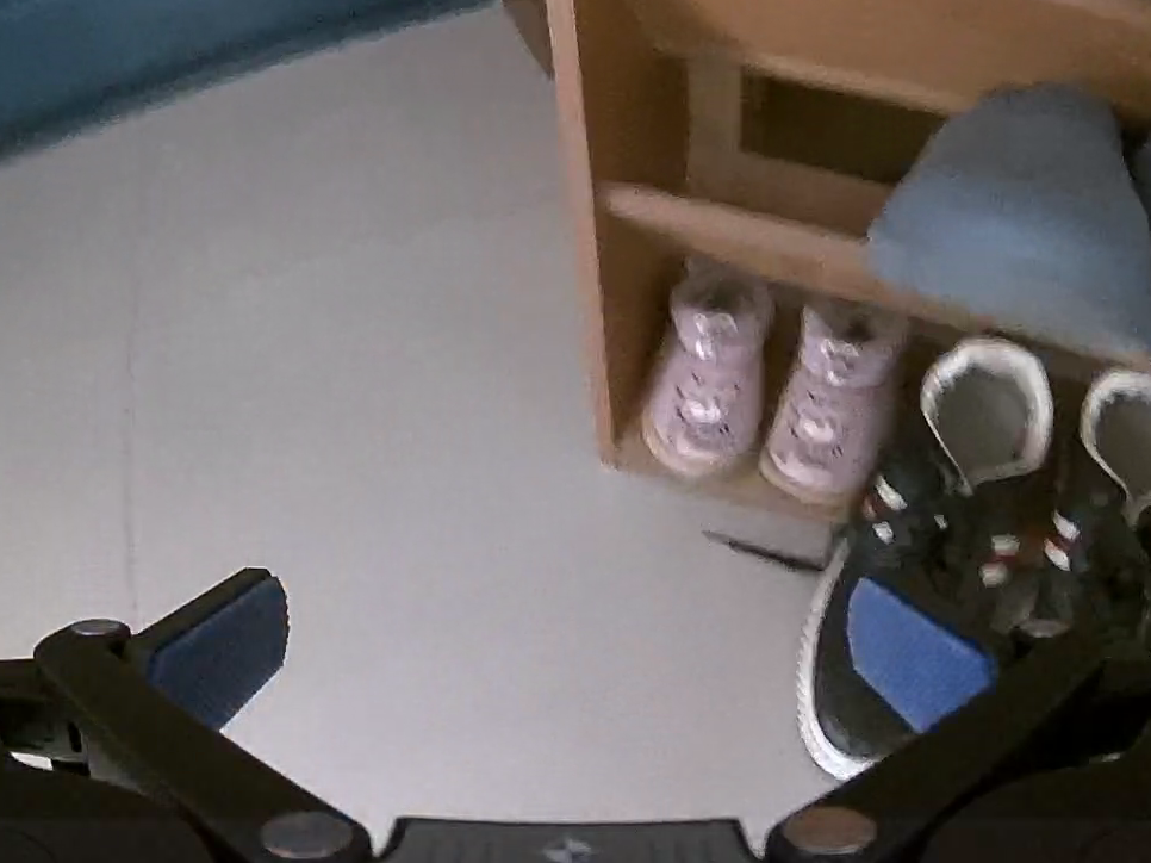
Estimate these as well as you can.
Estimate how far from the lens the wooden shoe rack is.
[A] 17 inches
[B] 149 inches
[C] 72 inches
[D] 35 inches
[A] 17 inches

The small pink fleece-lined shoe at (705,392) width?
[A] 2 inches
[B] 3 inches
[B] 3 inches

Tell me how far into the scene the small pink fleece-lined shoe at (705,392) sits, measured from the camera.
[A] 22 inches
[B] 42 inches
[A] 22 inches

